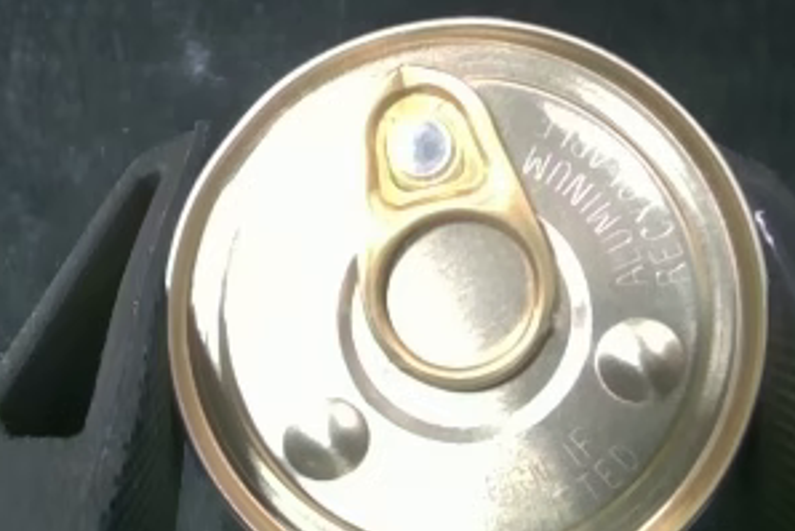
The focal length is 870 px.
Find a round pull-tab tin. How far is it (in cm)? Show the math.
Location: (468, 270)
Opposite edges: (169, 320), (764, 320)
Size in the image = 764 - 169 = 595 px
True size ~ 6.5 cm
Distance from the camera = focal length * true size / size in the image = 870 * 6.5 / 595 = 9.5 cm
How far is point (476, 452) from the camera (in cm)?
9.3
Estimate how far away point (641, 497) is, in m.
0.092
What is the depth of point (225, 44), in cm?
12.9
